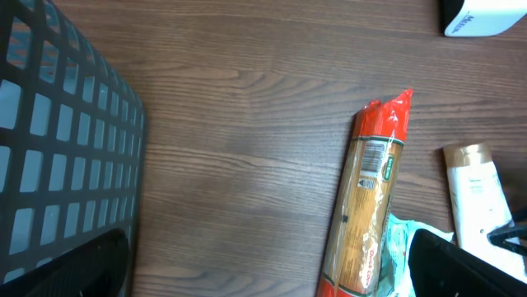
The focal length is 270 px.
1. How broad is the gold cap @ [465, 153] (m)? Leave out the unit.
0.027
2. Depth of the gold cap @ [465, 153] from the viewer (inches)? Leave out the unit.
13.0
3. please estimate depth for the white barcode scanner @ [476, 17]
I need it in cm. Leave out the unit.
35.3
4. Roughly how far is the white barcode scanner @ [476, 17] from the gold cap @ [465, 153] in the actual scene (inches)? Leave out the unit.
7.3
